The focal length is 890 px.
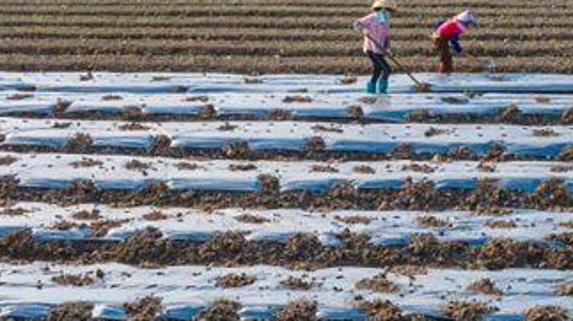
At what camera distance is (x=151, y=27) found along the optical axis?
16358 mm

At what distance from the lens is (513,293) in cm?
623

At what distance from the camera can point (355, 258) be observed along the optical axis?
23.1 feet

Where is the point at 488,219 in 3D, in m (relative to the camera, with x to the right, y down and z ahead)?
(1.73, 0.50, 7.51)

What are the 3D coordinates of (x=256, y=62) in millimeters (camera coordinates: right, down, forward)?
(-449, -1484, 13599)

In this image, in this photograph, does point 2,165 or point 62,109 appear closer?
point 2,165

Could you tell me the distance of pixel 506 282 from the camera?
640 cm

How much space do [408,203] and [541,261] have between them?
159 centimetres

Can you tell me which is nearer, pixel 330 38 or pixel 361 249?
pixel 361 249

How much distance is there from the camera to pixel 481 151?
922 cm

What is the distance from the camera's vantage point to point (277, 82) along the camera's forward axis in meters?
12.0

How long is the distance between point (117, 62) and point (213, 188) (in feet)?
19.0

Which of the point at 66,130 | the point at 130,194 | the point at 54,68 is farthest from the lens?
the point at 54,68

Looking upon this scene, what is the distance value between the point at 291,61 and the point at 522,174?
5.95 meters

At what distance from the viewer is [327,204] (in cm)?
814

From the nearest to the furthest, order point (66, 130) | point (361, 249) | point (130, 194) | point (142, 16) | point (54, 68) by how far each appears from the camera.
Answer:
point (361, 249) < point (130, 194) < point (66, 130) < point (54, 68) < point (142, 16)

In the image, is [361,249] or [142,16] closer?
[361,249]

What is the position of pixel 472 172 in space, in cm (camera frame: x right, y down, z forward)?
(180, 12, 846)

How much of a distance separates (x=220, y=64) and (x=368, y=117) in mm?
3738

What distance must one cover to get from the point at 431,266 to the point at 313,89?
5.05 m

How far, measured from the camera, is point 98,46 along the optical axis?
589 inches

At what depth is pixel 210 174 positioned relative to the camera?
8.73 meters

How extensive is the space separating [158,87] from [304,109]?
2.28 metres
